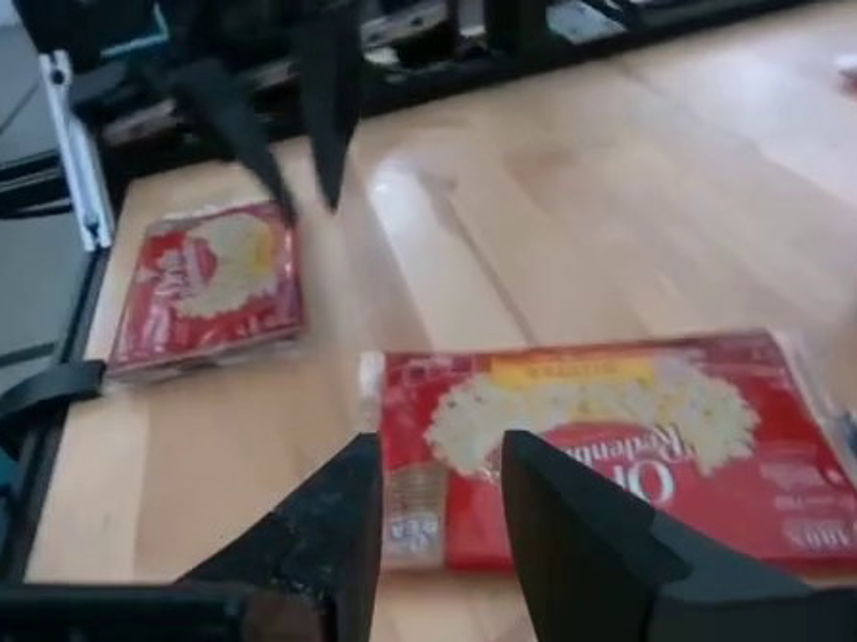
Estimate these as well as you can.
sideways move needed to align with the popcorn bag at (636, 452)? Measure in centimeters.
right: 7.7 cm
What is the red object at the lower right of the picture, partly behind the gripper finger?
It is a package of popcorn.
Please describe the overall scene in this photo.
Two red packages with pictures of popcorn on them lie on a light wooden surface, a smaller-looking one on the left and a wider one at the lower right. Dark gripper fingers extend into view from the bottom edge, and another dark two-pronged gripper hangs down at the upper left. A black frame and other equipment are visible along the left side and the top.
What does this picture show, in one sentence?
The picture shows dark robotic grippers over a light wooden table on which two red popcorn packages are lying.
